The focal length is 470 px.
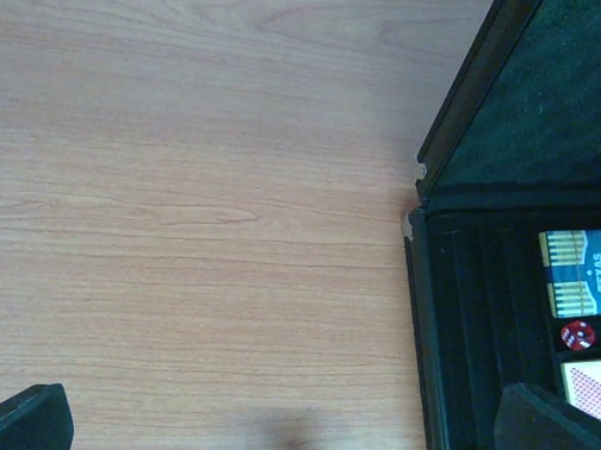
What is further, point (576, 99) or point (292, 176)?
point (292, 176)

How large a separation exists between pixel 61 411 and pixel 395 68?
39.4cm

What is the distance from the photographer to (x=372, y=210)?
1.244 ft

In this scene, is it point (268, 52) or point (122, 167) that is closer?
point (122, 167)

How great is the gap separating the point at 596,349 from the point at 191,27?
413mm

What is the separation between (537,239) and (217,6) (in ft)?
1.07

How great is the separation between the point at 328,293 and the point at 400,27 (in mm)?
250

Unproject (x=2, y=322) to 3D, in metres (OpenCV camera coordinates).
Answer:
(-0.210, 0.069, 0.316)

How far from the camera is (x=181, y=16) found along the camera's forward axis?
400mm

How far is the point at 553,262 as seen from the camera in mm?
352

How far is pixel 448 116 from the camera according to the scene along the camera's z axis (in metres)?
0.30

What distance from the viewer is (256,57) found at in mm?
400

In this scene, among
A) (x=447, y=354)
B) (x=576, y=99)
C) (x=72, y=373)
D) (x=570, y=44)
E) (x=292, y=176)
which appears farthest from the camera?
(x=292, y=176)

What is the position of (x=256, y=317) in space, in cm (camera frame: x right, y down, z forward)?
(-3.3, 6.9, 34.3)

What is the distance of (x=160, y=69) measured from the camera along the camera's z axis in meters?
0.39

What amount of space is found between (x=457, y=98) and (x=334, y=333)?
7.20 inches

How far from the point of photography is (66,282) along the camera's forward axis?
0.33 m

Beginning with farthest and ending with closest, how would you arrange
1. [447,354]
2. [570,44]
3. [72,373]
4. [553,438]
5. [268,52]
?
[268,52]
[447,354]
[72,373]
[570,44]
[553,438]

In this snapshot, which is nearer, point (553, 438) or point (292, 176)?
point (553, 438)

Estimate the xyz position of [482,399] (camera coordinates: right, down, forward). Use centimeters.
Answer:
(13.1, 12.6, 33.5)

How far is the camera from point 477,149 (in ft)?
1.01

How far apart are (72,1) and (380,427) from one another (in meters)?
0.42

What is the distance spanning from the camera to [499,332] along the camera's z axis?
1.150 feet
